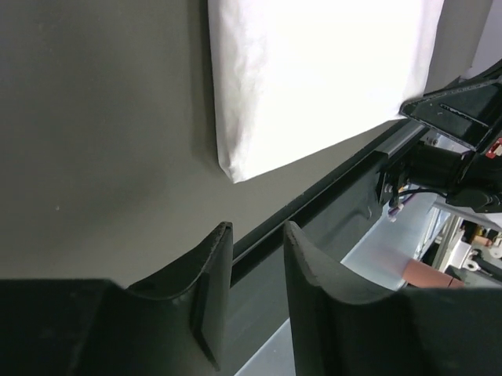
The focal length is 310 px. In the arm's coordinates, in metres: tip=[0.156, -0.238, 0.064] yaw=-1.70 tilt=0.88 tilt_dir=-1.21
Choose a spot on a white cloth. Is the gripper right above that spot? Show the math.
White cloth: pixel (311, 74)
Going straight down, the gripper lands at: (190, 191)
Error right in the image ≈ 0.091 m
Error up in the image ≈ 0.058 m
Image right, in the arm's axes = (cos(yaw), sin(yaw)) = (cos(-1.70), sin(-1.70)) = (-0.129, -0.992)
Image up, in the arm's axes = (-sin(yaw), cos(yaw)) = (0.992, -0.129)
Move = error right × image right + error up × image up = 0.091 × (-0.129, -0.992) + 0.058 × (0.992, -0.129) = (0.046, -0.098) m
Goal = tip + move = (0.156, -0.238) + (0.046, -0.098) = (0.202, -0.336) m
Distance to move = √(0.046² + (-0.098)²) = 0.108 m
Lined up (within 0.02 m)? 0.108 ≥ 0.02, so no
